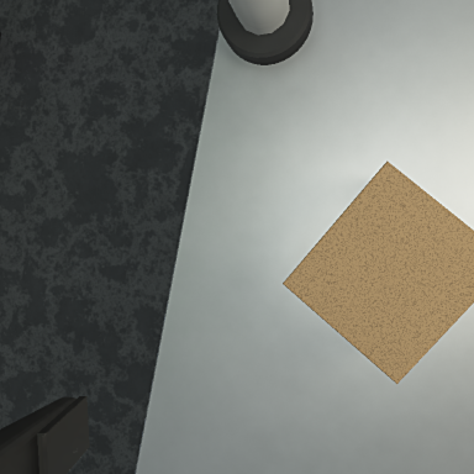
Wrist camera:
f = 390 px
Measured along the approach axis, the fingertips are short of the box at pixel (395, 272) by 186 mm.
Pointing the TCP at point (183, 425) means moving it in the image down.
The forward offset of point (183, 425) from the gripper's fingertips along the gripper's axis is 302 mm.
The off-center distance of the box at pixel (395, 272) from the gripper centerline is 72 mm to the right.
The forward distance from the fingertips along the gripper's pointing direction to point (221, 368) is 299 mm.
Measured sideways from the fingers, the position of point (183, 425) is 112 mm to the left.
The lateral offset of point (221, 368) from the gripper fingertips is 71 mm to the left.
